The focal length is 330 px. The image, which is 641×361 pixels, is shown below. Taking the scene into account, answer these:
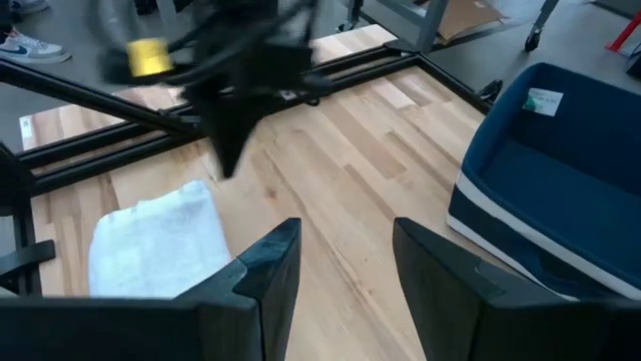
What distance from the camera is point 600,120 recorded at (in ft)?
1.528

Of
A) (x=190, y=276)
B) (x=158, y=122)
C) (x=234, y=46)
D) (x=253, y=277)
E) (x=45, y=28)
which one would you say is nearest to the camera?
(x=253, y=277)

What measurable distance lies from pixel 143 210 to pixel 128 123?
6.61 inches

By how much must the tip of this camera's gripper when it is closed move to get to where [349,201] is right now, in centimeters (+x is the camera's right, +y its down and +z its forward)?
(3.2, 1.4, 36.3)

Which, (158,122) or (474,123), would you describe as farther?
(474,123)

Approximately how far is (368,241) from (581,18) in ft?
11.634

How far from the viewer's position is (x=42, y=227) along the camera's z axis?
402mm

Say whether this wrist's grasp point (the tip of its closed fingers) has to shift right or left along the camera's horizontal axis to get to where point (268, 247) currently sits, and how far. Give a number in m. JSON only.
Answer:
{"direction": "left", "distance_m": 0.023}

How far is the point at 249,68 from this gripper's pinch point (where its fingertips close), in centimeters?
15.3

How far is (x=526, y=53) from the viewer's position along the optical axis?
2.301m

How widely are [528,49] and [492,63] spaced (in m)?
0.420

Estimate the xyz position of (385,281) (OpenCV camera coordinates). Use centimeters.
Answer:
(8.1, 12.6, 39.9)

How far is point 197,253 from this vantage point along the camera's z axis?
0.376 meters

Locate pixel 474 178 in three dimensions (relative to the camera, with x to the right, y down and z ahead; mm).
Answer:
(171, 0, 356)

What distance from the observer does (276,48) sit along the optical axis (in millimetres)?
204

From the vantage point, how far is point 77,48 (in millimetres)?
1898

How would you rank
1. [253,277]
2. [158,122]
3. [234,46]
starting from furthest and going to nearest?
[158,122] → [234,46] → [253,277]

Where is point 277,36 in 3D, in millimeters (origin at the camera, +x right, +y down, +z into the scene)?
(-26, -89, 203)

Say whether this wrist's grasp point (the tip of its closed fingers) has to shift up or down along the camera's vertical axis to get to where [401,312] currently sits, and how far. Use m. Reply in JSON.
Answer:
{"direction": "down", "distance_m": 0.137}

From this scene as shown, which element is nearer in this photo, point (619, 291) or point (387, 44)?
point (619, 291)

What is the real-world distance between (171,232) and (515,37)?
2.872 metres

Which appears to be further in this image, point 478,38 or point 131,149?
point 478,38

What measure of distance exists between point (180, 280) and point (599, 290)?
15.91 inches

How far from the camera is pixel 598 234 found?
1.481 ft

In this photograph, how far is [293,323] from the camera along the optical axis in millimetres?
361

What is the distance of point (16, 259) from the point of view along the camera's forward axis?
14.44 inches

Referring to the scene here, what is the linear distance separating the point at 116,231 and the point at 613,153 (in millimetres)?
678
